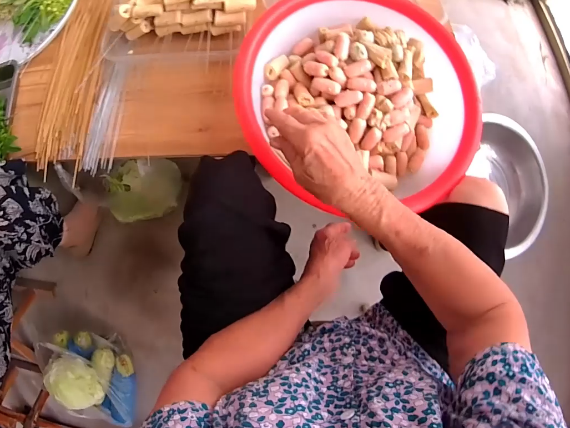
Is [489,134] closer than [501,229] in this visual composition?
No

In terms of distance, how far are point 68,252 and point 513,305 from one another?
1.001 m

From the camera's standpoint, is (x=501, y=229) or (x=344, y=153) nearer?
(x=344, y=153)

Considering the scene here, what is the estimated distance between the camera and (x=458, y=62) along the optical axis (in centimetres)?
44.4

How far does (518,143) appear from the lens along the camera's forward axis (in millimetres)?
762

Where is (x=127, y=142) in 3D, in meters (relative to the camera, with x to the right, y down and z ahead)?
(-0.276, -0.121, 0.547)

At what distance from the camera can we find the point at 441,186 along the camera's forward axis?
1.455 ft

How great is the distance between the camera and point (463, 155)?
0.443m

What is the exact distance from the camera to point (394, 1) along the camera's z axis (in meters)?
0.418

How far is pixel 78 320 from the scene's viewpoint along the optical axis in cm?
80.5

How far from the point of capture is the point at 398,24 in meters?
0.511

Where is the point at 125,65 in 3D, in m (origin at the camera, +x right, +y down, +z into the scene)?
(-0.306, -0.281, 0.561)

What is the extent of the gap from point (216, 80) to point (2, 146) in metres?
0.442

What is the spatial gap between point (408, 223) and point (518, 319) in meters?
0.155

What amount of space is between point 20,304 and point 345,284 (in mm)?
962

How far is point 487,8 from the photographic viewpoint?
36.71 inches

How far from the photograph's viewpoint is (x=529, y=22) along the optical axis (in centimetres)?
93.6

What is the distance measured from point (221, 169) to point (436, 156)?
0.357 meters

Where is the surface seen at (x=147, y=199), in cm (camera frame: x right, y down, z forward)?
(-33.1, -3.0, 77.6)

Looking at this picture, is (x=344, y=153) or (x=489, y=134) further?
(x=489, y=134)

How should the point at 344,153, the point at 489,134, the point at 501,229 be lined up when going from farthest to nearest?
the point at 489,134 → the point at 501,229 → the point at 344,153

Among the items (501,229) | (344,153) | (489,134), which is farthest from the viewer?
(489,134)

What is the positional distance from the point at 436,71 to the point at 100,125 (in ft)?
2.031
